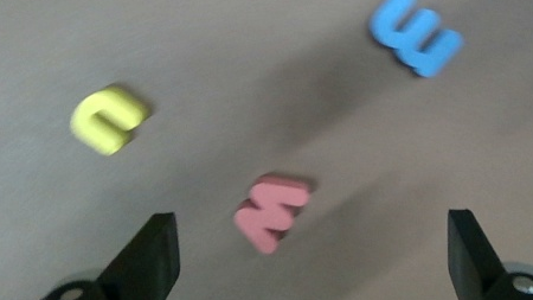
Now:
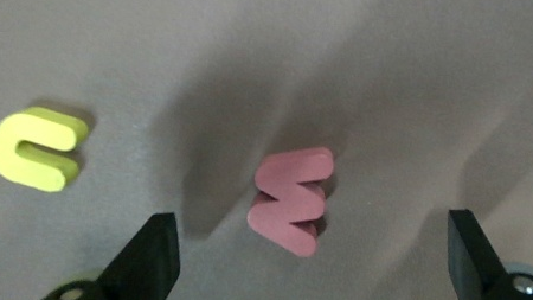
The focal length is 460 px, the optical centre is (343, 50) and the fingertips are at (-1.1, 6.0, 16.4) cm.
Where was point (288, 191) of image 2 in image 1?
[269, 206]
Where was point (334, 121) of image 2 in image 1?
[318, 168]
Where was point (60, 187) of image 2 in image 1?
[110, 154]
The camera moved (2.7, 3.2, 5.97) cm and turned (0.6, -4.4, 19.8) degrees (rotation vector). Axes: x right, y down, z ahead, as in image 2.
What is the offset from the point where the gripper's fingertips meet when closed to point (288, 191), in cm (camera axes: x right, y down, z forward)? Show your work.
Match in image 1: (269, 206)
Lens distortion: small
Without the rotation = (269, 206) rotated by (-0.6, 4.4, -19.8) degrees = (362, 220)
Parallax in x = 362 - 288 = 74 px
Pixels from centre = 362 - 343 = 19 px
Depth = (focal length * move right - pixels from centre * move ahead) / parallax = (460 * 2.7 - 19 * 5.97) / 74 = (1242 - 113.43) / 74 = 1128.57 / 74 = 15.3 cm
Right of the camera = (x - centre x) * depth / focal length = (288 - 343) * 15.3 / 460 = -1.8 cm
Down from the camera = (y - centre y) * depth / focal length = (191 - 50) * 15.3 / 460 = 4.7 cm
From the fingertips = (right, down, depth) - fingertips = (-1.8, 4.7, 15.3) - (-1.1, 6.0, 16.4) = (-0.7, -1.3, -1.1) cm
Would closing now pinch that exact spot? maybe
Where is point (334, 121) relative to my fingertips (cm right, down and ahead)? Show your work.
Match in image 1: (318, 168)
Lens distortion: small
Without the rotation = (318, 168) rotated by (-0.6, 4.4, -19.8) degrees = (395, 169)
Parallax in x = 395 - 334 = 61 px
Pixels from centre = 395 - 343 = 52 px
Depth = (focal length * move right - pixels from centre * move ahead) / parallax = (460 * 2.7 - 52 * 5.97) / 61 = (1242 - 310.44) / 61 = 931.56 / 61 = 15.3 cm
Right of the camera = (x - centre x) * depth / focal length = (334 - 343) * 15.3 / 460 = -0.3 cm
Down from the camera = (y - centre y) * depth / focal length = (121 - 50) * 15.3 / 460 = 2.4 cm
From the fingertips = (right, down, depth) - fingertips = (-0.3, 2.4, 15.3) - (-1.1, 6.0, 16.4) = (0.8, -3.6, -1.1) cm
Would closing now pinch that exact spot? no
